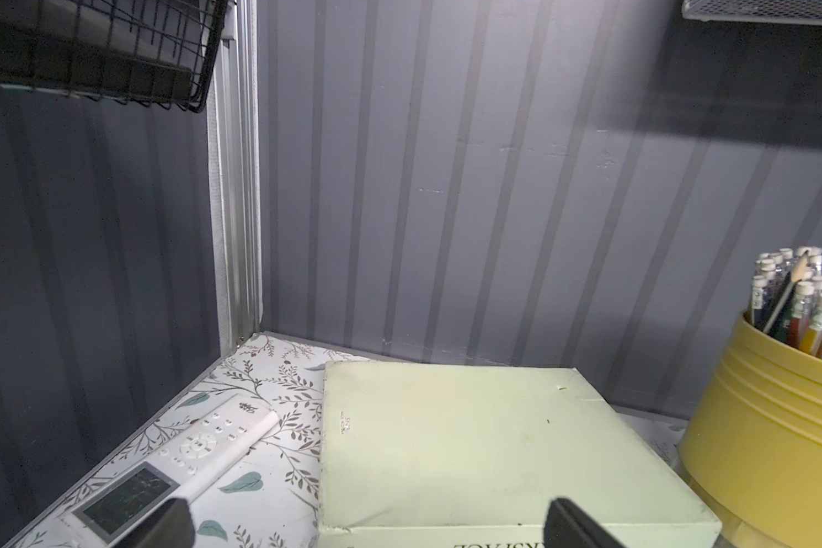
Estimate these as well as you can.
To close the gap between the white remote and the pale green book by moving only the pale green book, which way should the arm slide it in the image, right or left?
left
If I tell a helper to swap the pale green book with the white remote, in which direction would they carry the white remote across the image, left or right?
right
